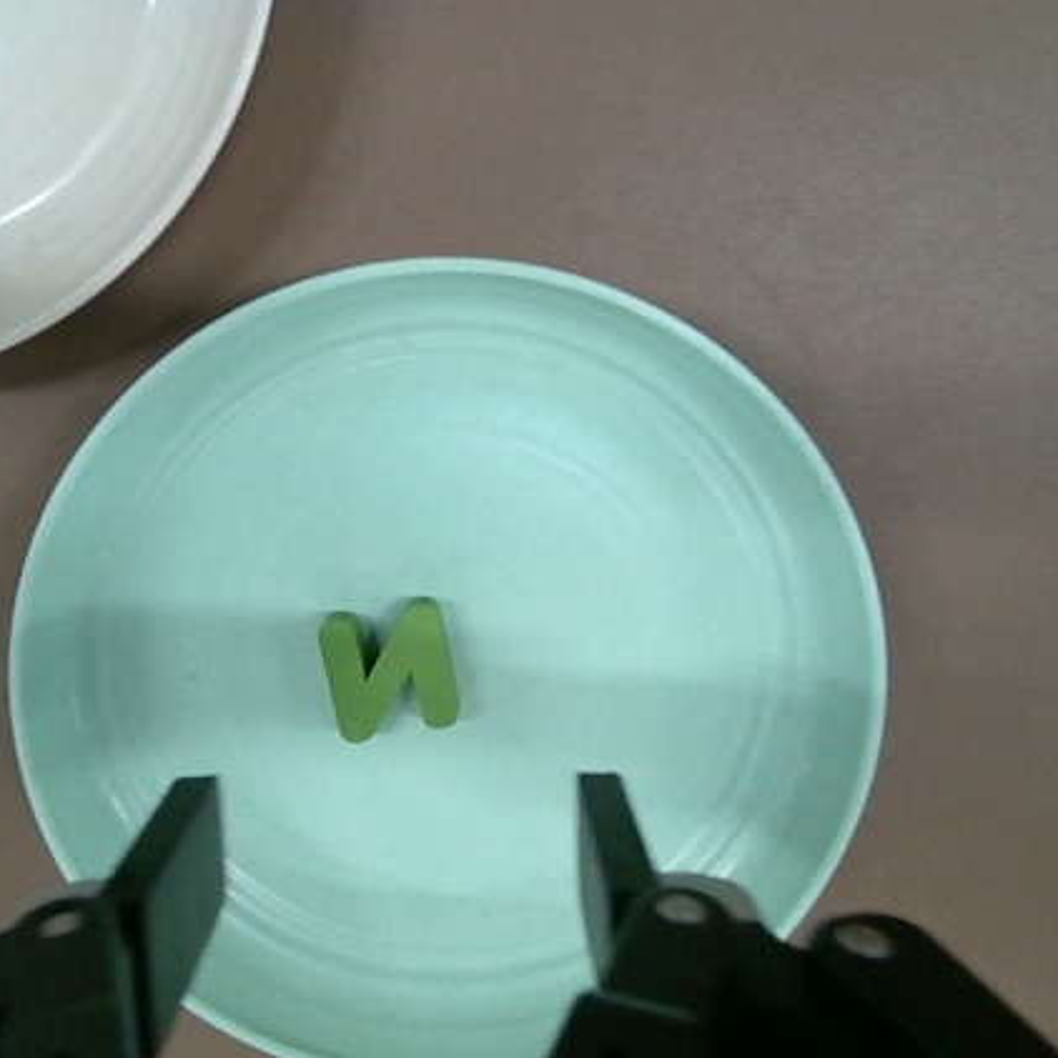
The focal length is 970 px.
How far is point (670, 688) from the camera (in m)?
0.24
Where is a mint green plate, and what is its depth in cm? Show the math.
Location: (708, 485)
Edges: (49, 848), (827, 467)
Size in pixels = √((827 − 49)² + (848 − 467)²) = 866 px
Physical size ≈ 20.0 cm
Depth = focal length × physical size / size in pixels = 970 × 20.0 / 866 = 22.4 cm
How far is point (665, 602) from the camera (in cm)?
23.9
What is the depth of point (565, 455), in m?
0.23
